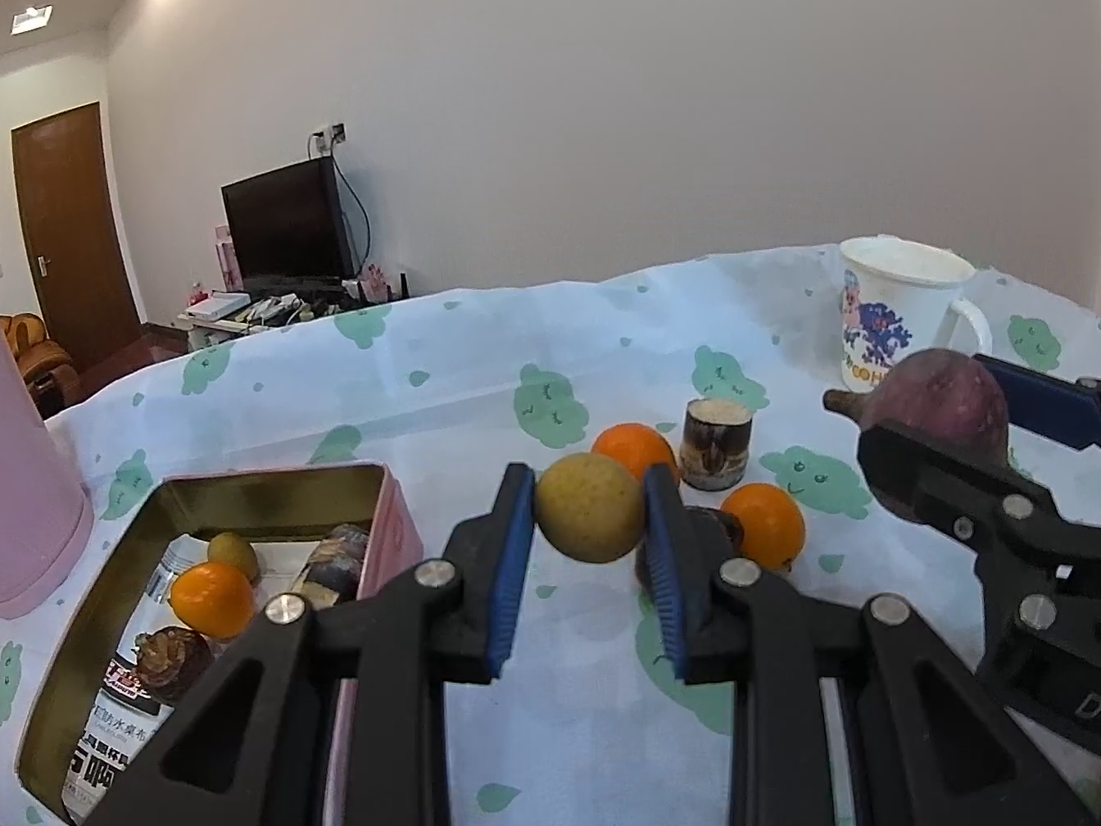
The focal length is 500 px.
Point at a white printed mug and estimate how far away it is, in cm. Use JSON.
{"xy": [899, 316], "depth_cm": 26.2}
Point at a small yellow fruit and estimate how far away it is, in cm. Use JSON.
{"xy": [235, 554], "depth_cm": 17.9}
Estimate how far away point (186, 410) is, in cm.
27.0
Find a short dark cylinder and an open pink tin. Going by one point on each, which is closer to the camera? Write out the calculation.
Short dark cylinder: pixel (714, 443), depth ≈ 23.3 cm
Open pink tin: pixel (395, 513), depth ≈ 19.0 cm
Compare the depths: 19.0 < 23.3
Closer to the camera: open pink tin
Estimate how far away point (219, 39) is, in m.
1.52
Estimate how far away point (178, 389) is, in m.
0.28
